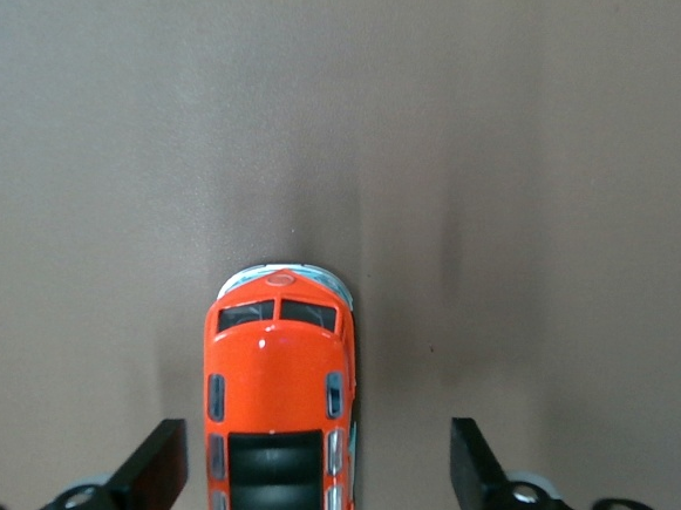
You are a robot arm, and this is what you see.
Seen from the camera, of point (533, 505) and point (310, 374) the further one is point (310, 374).
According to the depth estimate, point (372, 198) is 17.8 centimeters from the camera.
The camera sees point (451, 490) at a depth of 19.3 centimeters.
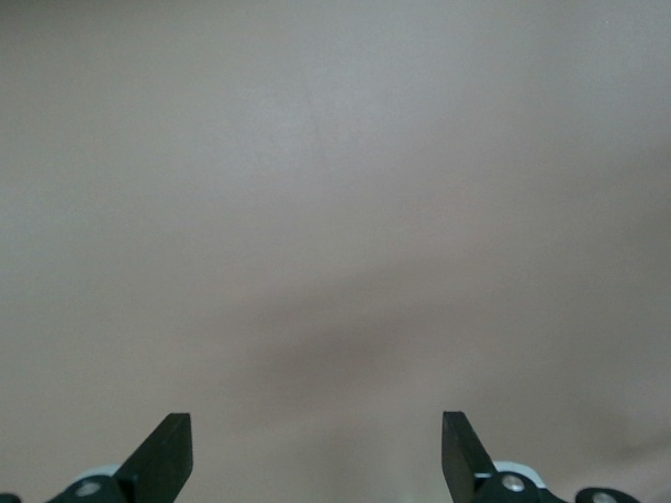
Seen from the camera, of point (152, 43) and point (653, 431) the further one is point (653, 431).
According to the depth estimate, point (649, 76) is 56.9 centimeters from the camera.
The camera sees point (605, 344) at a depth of 62.4 centimeters.
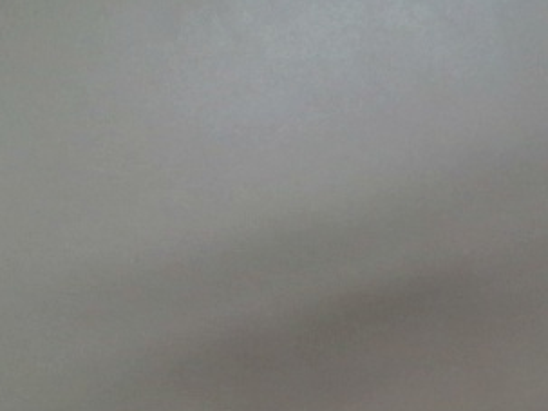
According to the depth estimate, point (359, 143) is 52.9 centimeters from the camera.
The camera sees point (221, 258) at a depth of 55.0 centimeters.
